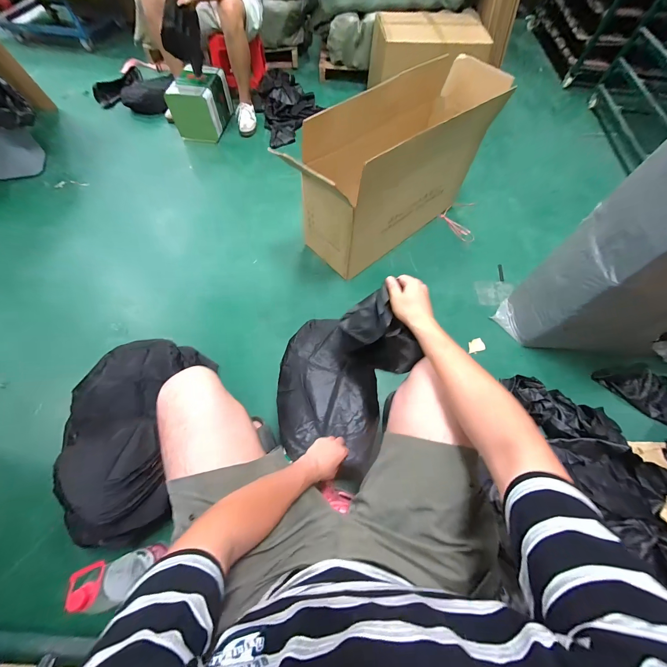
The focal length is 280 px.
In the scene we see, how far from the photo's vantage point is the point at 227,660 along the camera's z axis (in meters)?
0.211

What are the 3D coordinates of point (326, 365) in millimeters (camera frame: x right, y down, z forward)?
(-21, 93, 822)

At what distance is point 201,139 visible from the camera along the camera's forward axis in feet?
5.626

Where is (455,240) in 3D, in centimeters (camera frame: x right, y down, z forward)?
(55.9, -42.6, 129.0)

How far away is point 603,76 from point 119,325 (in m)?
3.103

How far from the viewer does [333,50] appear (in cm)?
189.5

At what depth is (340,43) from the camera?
183.4 centimetres

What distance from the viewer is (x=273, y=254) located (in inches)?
51.34

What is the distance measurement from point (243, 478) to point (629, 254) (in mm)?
1058

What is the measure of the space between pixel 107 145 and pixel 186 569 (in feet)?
7.498

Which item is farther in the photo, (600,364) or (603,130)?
(603,130)

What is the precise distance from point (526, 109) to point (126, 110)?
2.457 m

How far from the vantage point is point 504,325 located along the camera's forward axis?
1160 mm

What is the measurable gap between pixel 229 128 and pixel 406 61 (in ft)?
3.592

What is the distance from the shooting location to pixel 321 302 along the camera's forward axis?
1208mm

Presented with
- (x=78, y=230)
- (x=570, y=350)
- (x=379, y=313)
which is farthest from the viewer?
(x=78, y=230)

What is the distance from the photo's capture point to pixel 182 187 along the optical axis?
64.37 inches

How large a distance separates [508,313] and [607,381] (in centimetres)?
42.1

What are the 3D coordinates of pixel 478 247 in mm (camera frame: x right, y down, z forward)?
(697, -413, 1348)

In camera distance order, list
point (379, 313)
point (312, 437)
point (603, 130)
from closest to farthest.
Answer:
point (379, 313), point (312, 437), point (603, 130)

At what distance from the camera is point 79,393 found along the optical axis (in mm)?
815

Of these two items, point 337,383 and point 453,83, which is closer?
point 337,383
